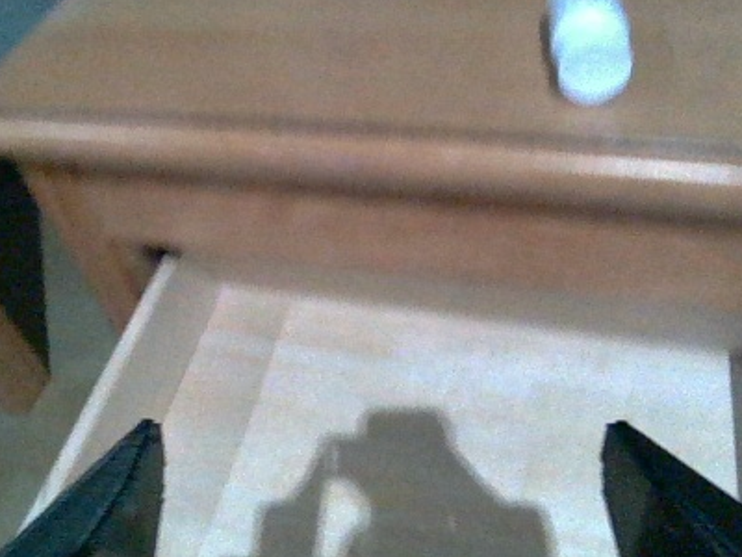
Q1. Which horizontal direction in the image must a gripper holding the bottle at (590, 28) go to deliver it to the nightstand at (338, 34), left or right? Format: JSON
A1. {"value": "left"}

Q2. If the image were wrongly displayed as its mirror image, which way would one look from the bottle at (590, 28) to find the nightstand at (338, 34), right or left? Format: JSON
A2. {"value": "right"}

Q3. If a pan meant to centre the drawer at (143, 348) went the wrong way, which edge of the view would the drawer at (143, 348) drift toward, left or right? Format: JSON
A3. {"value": "left"}

